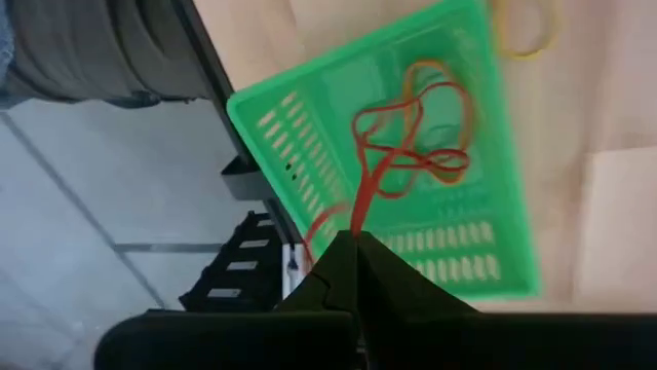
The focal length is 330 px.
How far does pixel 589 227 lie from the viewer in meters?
0.21

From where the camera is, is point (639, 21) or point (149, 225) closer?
point (639, 21)

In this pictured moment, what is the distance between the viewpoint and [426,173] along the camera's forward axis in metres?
0.21

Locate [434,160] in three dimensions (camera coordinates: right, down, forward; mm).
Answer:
(67, -16, 207)

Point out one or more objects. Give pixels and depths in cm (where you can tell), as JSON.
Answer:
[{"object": "green basket", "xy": [309, 135], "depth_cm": 20.9}, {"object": "red rubber band", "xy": [364, 189]}]

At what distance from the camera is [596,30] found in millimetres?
154

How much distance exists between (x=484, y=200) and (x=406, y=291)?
169 mm

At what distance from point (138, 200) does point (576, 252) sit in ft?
4.83

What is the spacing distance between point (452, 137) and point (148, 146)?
3.919ft

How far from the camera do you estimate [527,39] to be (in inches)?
6.42

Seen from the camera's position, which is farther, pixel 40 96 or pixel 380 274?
pixel 40 96

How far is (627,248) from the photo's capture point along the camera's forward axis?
0.21 meters

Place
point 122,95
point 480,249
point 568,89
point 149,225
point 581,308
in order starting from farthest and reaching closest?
point 149,225, point 122,95, point 581,308, point 480,249, point 568,89

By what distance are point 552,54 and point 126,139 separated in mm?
1301

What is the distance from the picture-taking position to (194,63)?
0.721 feet

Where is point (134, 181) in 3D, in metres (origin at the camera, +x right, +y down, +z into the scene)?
(-0.748, -0.019, 1.287)

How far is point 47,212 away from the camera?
160.5 cm

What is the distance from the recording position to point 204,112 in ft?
3.31
